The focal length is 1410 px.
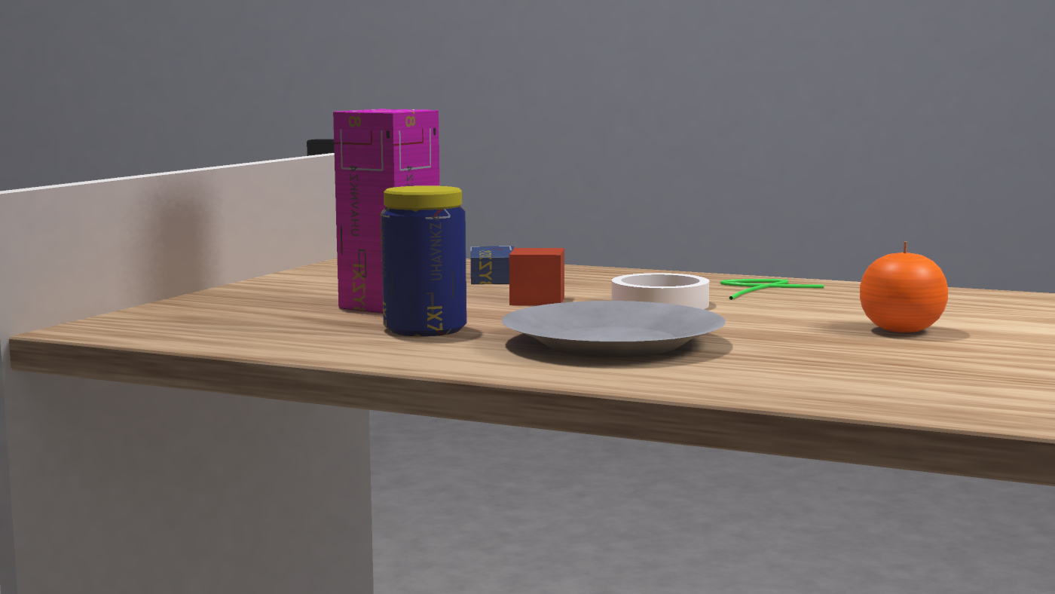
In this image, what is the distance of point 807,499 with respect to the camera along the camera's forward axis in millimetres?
3425

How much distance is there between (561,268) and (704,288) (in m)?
0.139

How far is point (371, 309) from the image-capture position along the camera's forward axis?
1.335m

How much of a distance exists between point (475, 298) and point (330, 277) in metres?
0.215

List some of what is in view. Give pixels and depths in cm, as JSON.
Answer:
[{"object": "plate", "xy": [613, 326], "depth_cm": 123.5}]

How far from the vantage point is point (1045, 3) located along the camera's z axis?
4.131 metres

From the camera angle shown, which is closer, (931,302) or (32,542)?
(931,302)

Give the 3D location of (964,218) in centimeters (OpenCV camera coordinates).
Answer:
(132.8, -24.0, 428.9)

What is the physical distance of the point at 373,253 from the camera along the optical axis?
1.324m

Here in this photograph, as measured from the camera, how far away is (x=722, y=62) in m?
4.405

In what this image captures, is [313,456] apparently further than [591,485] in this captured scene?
No

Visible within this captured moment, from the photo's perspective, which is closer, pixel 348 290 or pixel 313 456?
pixel 348 290

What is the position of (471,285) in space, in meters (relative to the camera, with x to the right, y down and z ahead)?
(-0.059, -0.012, 1.492)

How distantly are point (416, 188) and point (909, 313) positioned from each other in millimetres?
436

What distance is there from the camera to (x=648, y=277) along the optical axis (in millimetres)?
1400

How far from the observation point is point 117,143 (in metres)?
5.006

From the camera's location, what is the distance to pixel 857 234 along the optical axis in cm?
438.0

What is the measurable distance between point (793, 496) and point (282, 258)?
213.8 cm
